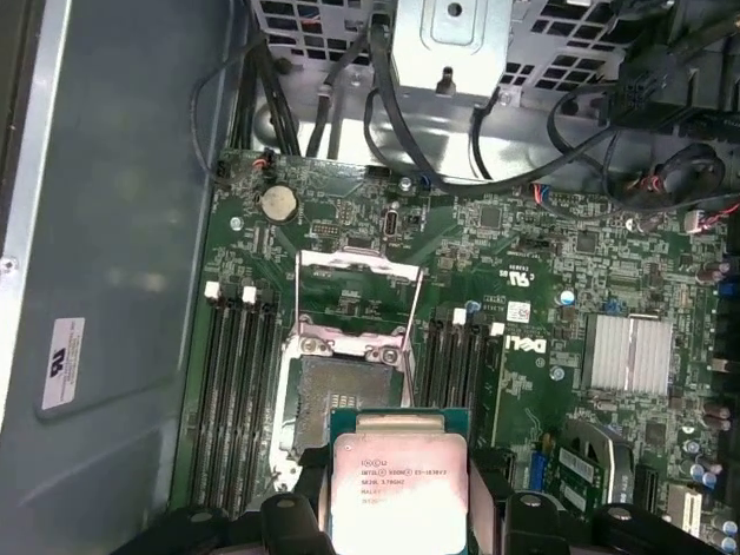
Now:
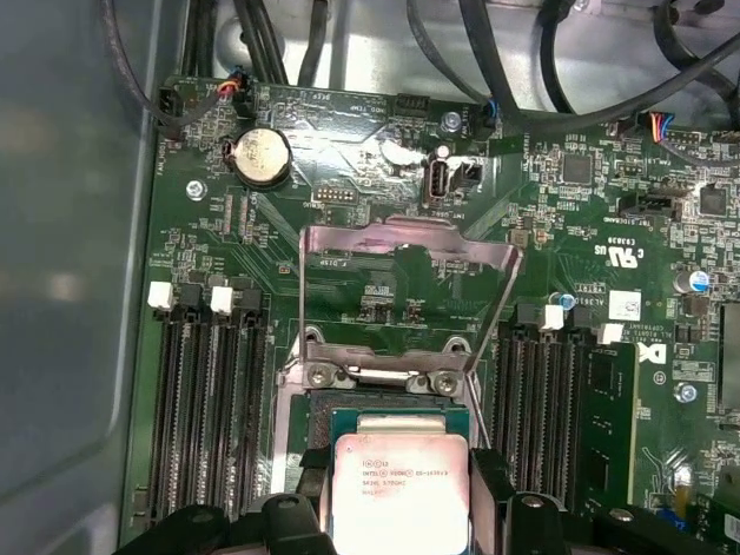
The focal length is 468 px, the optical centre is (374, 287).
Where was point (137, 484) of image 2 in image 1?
[190, 409]
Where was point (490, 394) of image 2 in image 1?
[422, 366]
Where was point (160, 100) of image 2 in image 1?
[217, 167]
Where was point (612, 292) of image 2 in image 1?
[510, 303]
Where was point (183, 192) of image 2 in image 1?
[228, 224]
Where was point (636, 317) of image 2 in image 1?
[526, 320]
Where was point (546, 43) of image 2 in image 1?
[475, 129]
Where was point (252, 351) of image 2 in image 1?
[267, 328]
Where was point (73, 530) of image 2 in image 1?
[151, 430]
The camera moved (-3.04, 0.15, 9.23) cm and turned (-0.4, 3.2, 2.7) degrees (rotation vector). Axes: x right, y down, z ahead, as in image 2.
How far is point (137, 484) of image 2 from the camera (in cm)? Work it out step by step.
Match in image 1: (190, 409)
Lens distortion: small
Corrected for the turn = (190, 409) rotated by (0.4, -3.2, -2.7) degrees = (166, 418)
Shift in y = 418 − 484 = -66 px
Pixels from centre = 418 − 287 = 131 px
Depth = (focal length × move down − pixels from centre × move ahead) ÷ shift = (468 × 0.15 − 131 × 9.23) ÷ (-66) = (70.2 − 1209.13) ÷ (-66) = -1138.93 ÷ (-66) = 17.3 cm
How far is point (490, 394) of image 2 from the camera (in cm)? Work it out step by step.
Match in image 1: (422, 366)
Lens distortion: small
Corrected for the turn = (422, 366) rotated by (0.4, -3.2, -2.7) degrees = (399, 361)
Shift in x = 399 − 490 = -91 px
Pixels from centre = 399 − 374 = 25 px
Depth = (focal length × move right − pixels from centre × move ahead) ÷ shift = (468 × (-3.04) − 25 × 9.23) ÷ (-91) = (-1422.72 − 230.75) ÷ (-91) = -1653.47 ÷ (-91) = 18.2 cm
